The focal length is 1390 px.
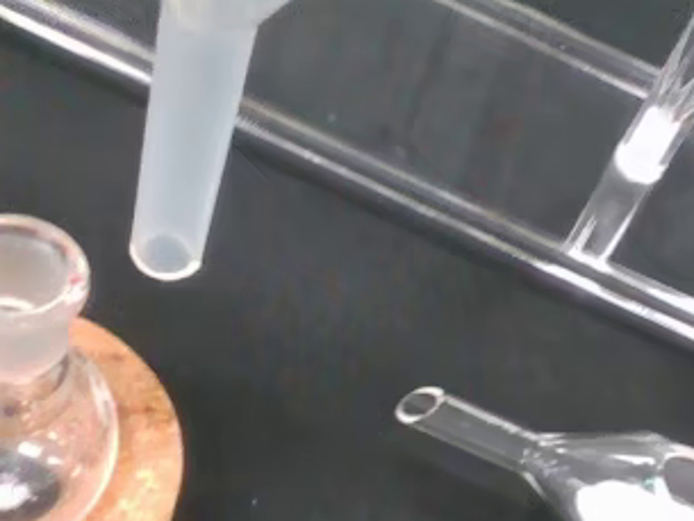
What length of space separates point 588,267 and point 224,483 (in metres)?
0.133

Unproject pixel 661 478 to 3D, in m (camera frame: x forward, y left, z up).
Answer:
(0.344, -0.079, -0.055)

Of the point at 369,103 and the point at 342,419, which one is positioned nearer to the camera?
the point at 342,419

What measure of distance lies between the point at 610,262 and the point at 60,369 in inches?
7.60

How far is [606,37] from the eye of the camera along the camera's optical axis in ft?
1.581

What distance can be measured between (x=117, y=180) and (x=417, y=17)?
123 mm

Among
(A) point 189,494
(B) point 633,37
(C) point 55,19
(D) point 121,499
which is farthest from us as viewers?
(B) point 633,37

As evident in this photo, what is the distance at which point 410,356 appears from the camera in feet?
1.242

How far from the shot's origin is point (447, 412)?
349 mm

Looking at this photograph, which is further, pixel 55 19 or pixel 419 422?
pixel 55 19

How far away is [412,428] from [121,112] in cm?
12.7

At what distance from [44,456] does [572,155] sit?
21.3 centimetres

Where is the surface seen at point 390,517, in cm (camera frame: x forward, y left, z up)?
(34.6, -1.1, -6.5)

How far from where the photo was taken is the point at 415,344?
1.252 feet

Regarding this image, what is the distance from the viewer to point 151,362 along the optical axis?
0.357m

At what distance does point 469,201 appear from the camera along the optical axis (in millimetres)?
415

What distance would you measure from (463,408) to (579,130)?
12.9 cm

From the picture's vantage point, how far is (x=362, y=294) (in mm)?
388

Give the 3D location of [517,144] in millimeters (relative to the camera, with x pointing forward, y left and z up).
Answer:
(433, -53, 36)

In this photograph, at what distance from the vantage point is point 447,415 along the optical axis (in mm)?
349

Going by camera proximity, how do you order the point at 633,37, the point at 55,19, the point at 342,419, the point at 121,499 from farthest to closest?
the point at 633,37, the point at 55,19, the point at 342,419, the point at 121,499

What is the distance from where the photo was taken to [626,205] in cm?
42.6

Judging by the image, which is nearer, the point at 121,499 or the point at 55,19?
the point at 121,499
